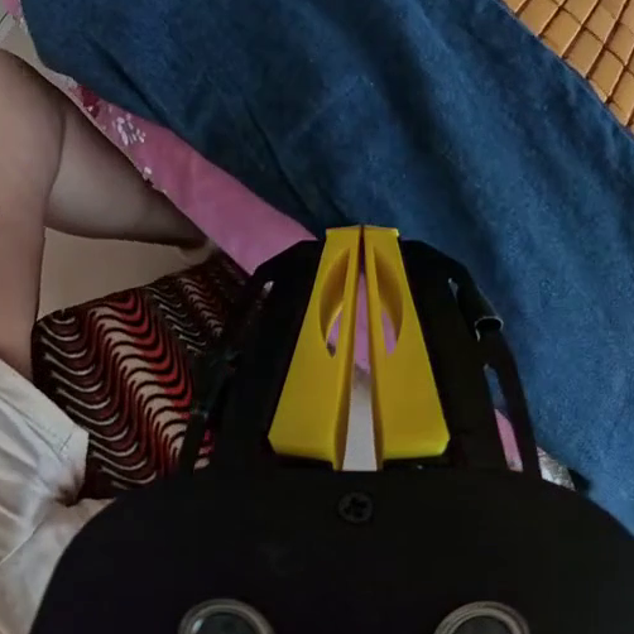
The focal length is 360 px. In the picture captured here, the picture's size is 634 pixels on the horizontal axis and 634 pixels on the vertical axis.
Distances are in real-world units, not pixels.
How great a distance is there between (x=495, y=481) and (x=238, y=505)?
4.0 cm

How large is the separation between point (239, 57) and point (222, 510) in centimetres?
20.5

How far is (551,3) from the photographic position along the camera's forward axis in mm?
144

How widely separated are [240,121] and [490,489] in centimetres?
19.1

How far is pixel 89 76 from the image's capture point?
162 millimetres

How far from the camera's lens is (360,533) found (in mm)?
49

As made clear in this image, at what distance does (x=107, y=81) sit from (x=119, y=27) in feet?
0.122

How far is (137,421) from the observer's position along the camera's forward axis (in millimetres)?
261

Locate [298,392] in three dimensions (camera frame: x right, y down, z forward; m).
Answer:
(-0.004, 0.016, 0.075)

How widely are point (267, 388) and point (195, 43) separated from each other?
19.8cm

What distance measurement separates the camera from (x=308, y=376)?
0.252 feet

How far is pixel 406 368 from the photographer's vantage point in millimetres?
75

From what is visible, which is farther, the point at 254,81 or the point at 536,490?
the point at 254,81

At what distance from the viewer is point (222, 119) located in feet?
0.557

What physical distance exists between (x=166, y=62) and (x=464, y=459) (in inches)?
8.96

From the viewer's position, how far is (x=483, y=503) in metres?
0.049

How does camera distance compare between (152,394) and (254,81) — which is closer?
(254,81)

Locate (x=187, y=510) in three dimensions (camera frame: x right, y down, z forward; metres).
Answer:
(-0.021, 0.032, 0.053)

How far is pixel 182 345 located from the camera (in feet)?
1.083

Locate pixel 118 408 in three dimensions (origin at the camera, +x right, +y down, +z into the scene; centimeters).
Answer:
(-15.3, 7.6, 25.5)

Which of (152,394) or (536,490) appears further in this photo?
(152,394)
